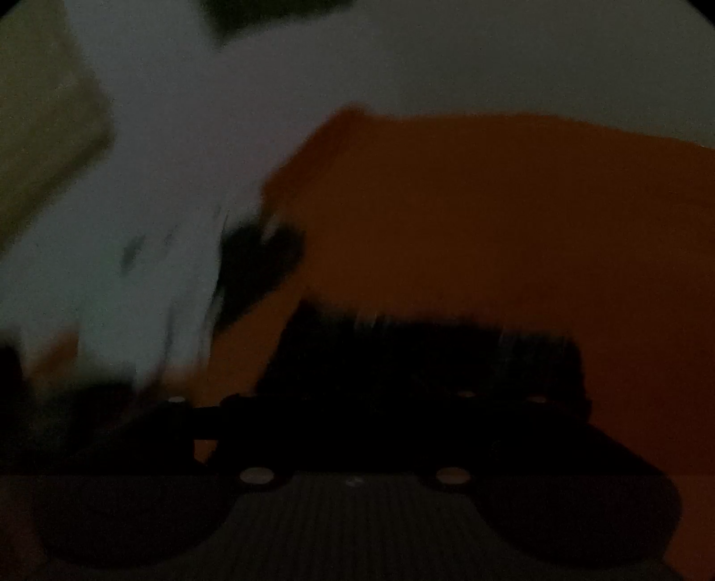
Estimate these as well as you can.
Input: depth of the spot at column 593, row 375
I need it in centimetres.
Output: 20.5
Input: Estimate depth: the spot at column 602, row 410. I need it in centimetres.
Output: 18.5
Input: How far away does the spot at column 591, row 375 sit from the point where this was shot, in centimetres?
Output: 20.6
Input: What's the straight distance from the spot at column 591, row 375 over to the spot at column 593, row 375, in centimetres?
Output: 0.2
